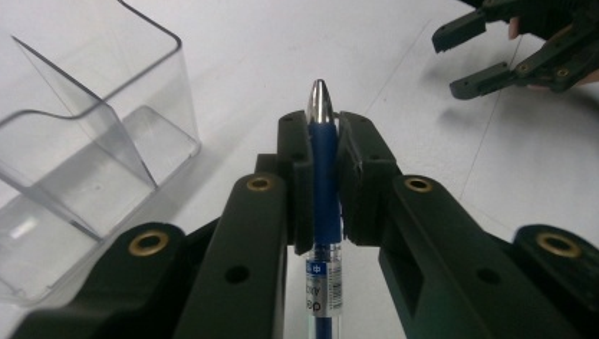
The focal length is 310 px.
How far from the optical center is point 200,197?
0.641 feet

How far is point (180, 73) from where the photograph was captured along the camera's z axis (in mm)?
147

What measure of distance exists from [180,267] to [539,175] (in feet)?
0.941

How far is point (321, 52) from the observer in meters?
0.277

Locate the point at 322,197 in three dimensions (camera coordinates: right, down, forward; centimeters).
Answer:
(0.7, 0.9, 9.9)

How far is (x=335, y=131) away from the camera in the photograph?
4.17 inches

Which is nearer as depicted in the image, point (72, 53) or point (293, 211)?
point (293, 211)

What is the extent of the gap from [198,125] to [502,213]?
0.748 feet

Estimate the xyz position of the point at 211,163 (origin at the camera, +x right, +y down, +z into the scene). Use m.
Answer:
(-0.058, -0.004, 0.208)

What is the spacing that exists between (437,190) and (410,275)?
21mm

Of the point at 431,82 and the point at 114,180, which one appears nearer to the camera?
the point at 114,180

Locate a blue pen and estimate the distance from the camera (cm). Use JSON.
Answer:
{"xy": [325, 174], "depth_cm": 10.1}

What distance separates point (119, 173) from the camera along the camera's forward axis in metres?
0.155

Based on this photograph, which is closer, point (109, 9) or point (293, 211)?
point (293, 211)

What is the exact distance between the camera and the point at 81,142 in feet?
0.394

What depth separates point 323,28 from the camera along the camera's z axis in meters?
0.294

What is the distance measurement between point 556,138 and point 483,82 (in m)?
0.105

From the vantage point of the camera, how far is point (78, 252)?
168 millimetres
